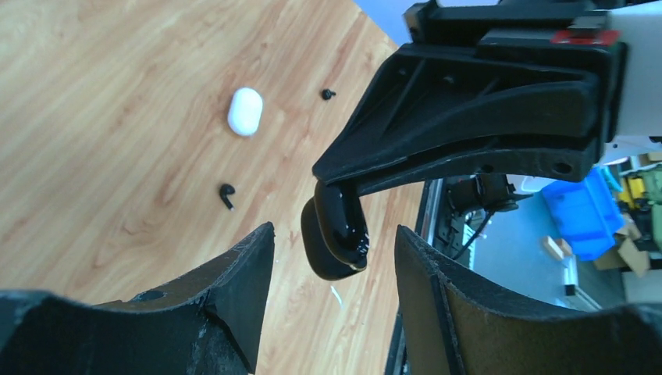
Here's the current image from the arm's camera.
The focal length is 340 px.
Q1. Pick the nearer of the surface at <140, 290> and the surface at <506, 358>. Tell me briefly.
A1. Closer: the surface at <506, 358>

Q2. Estimate how far the surface at <524, 214> lies from the surface at <40, 283> in the physical scene. Answer in millimetres. Tell me briefly.
A2. 920 mm or so.

Q3. camera to the surface at <292, 293> distance pls
Answer in millimetres. Tell me briefly.
A3. Approximately 420 mm.

Q4. I'd like to know which is nearer the camera: the surface at <302, 353> or the surface at <40, 283>. Tell me briefly.
A4. Closer: the surface at <40, 283>

Q5. I want the one farther from the camera, the surface at <163, 140> or the surface at <524, 214>. Tell me briefly.
A5. The surface at <524, 214> is the farther one.

Q6. Between the surface at <302, 353> and the surface at <140, 290>, how far is it (millimetres)? Tell me briefly.
A6. Approximately 196 mm.

Q7. How far is the surface at <292, 293> from the surface at <163, 140> (millimetres)? Tell me briefly.
A7. Looks like 236 mm.

